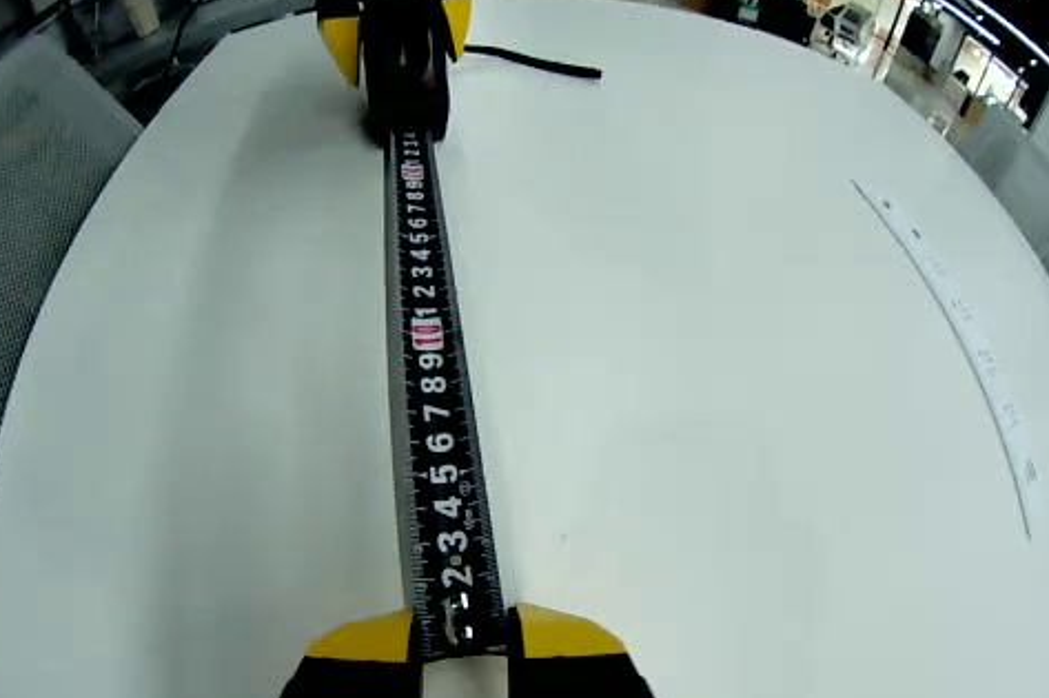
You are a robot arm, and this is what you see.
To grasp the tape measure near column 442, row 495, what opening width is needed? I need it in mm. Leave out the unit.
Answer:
27
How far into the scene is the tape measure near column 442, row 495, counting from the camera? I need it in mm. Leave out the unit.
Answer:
132
